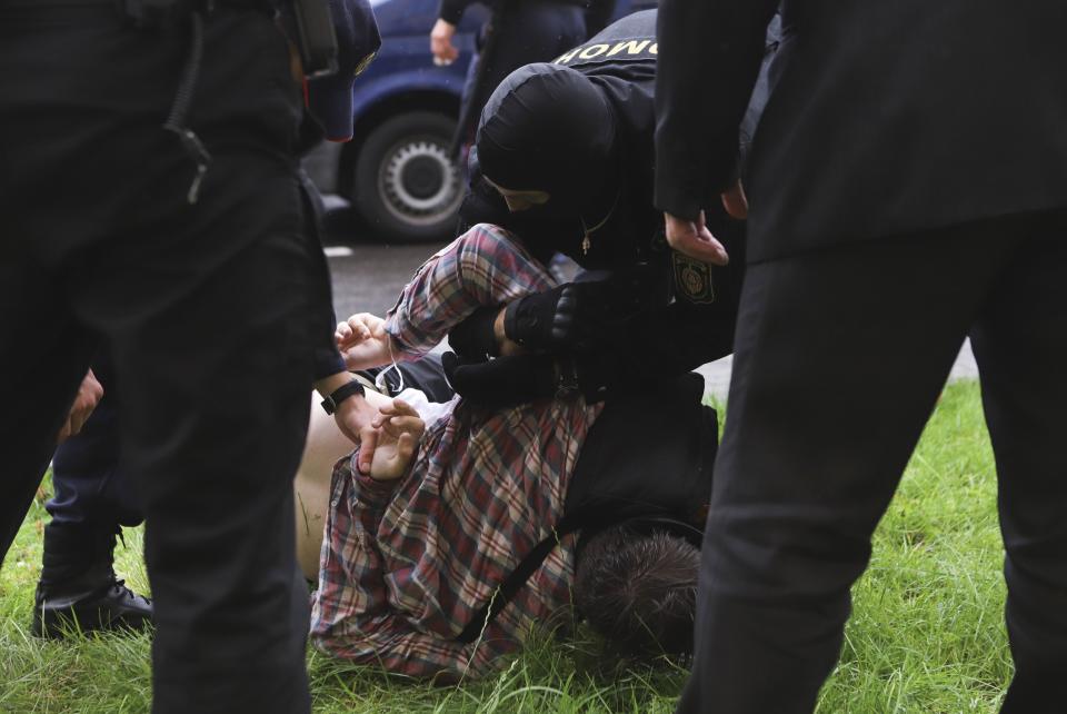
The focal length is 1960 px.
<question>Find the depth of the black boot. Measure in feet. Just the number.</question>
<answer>12.1</answer>
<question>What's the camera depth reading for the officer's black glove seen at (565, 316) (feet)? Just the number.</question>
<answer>11.3</answer>
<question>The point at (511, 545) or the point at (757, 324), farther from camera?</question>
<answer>point at (511, 545)</answer>
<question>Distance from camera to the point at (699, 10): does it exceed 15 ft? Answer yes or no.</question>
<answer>No.</answer>
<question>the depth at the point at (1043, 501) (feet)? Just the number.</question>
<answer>9.1</answer>
